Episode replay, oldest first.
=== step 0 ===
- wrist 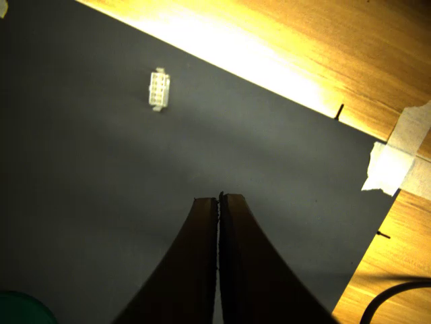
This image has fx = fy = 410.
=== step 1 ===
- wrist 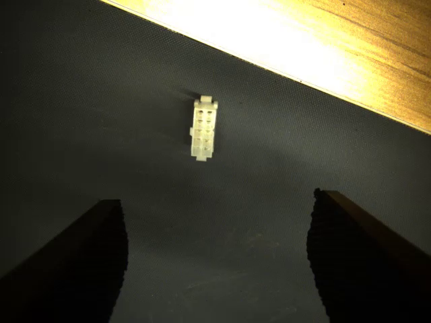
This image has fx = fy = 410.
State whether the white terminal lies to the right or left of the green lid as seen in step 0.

right

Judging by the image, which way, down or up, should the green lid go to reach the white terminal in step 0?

up

